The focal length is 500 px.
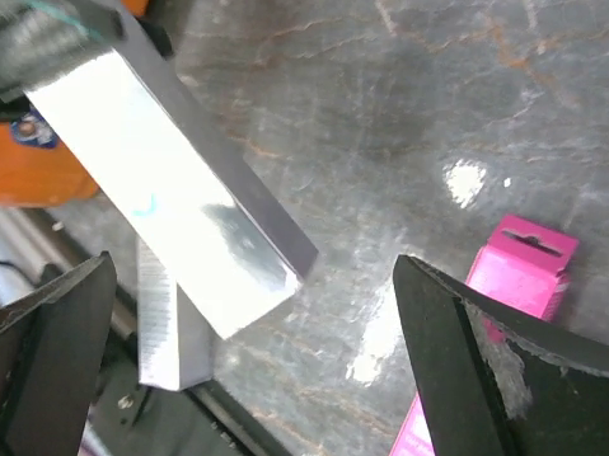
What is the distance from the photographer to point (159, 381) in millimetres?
383

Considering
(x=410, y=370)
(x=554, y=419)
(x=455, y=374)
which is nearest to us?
(x=554, y=419)

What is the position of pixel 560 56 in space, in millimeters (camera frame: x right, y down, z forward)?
(137, -93, 273)

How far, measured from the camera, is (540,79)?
278 mm

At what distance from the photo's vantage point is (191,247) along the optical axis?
0.636ft

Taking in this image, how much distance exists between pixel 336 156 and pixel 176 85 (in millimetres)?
163

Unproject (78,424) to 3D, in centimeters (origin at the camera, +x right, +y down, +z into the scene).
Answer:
(-5.5, 4.8, 11.8)

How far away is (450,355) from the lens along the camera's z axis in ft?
0.370

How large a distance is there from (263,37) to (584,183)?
0.242 meters

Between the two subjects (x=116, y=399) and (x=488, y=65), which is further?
(x=116, y=399)

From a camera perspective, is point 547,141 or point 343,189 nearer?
point 547,141

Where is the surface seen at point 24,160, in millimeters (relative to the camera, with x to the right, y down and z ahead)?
(-235, -56, 395)

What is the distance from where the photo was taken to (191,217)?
19.0 centimetres

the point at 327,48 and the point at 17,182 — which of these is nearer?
the point at 327,48

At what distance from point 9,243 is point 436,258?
0.518 meters

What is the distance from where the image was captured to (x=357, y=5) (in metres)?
0.334

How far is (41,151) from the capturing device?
40.1 cm

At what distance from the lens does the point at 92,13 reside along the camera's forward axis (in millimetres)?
171

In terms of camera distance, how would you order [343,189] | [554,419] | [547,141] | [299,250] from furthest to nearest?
[343,189], [547,141], [299,250], [554,419]

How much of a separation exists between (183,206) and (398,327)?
183mm

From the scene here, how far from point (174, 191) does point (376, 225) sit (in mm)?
171

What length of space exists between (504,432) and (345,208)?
0.254m

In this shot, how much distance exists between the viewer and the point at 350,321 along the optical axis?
0.339 metres
